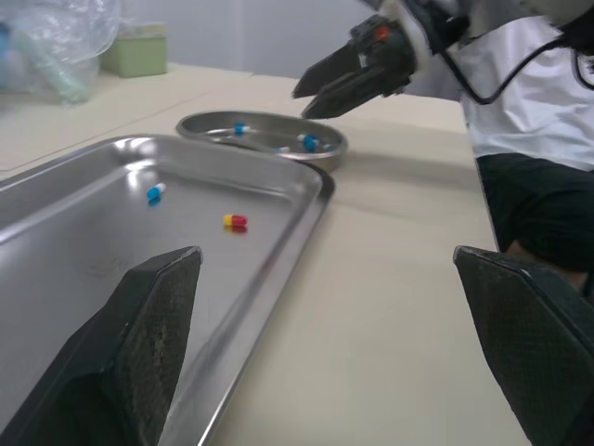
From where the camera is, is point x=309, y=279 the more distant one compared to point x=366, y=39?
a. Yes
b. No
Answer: b. No
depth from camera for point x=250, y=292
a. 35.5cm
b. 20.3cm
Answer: b. 20.3cm
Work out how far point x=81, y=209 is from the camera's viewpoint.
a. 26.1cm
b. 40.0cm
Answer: a. 26.1cm
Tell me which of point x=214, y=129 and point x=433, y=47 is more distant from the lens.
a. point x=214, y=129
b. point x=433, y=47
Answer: a. point x=214, y=129
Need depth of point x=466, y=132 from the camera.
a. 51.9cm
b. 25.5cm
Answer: a. 51.9cm
